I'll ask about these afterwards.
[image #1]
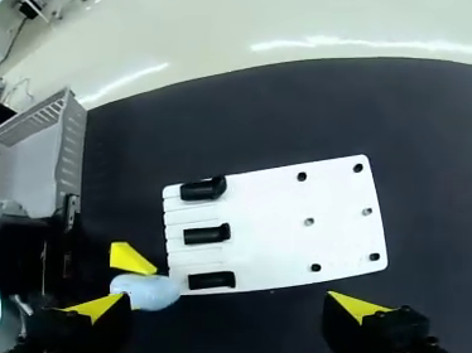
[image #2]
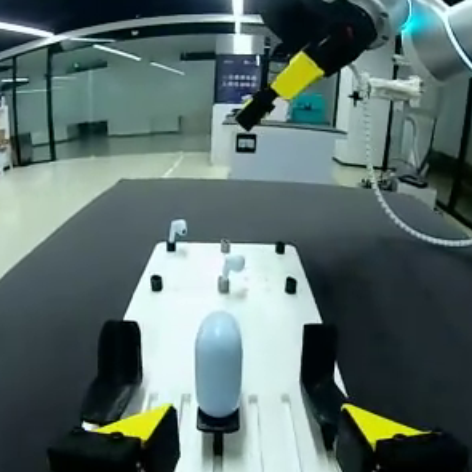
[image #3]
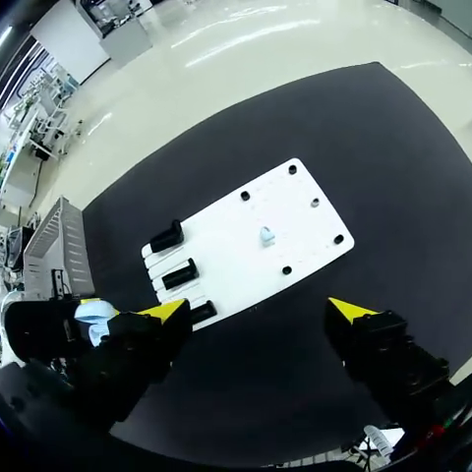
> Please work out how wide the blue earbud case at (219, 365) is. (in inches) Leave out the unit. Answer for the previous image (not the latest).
0.8
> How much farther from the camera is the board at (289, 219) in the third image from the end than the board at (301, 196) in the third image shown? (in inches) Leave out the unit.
2.0
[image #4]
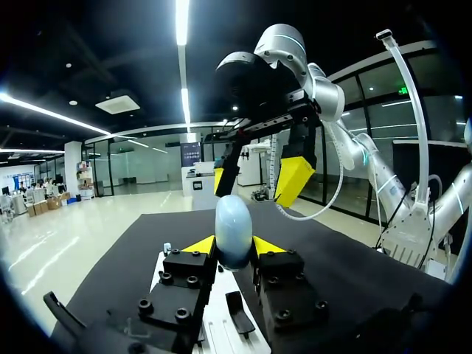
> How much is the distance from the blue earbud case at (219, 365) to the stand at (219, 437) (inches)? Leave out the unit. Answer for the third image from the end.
1.8
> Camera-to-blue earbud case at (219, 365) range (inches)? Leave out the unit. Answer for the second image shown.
5.9
